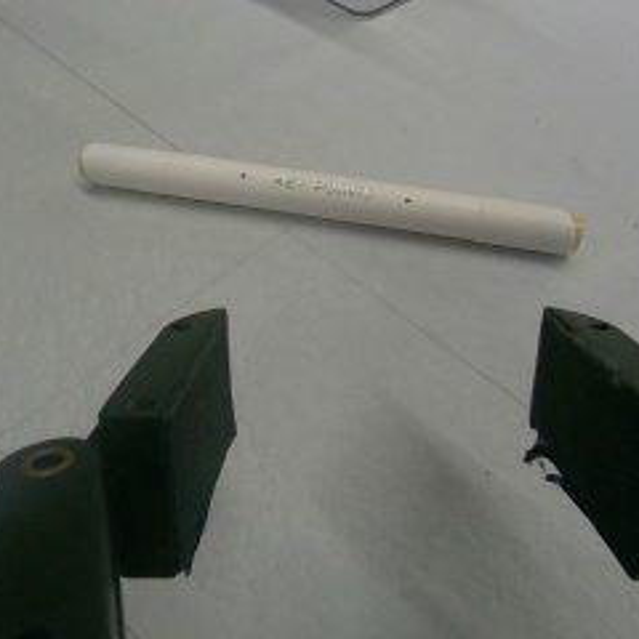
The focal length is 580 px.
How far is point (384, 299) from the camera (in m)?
0.156
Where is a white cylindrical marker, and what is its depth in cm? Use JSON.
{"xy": [499, 222], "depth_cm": 15.8}
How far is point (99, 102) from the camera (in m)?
0.206
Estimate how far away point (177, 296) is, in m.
0.156
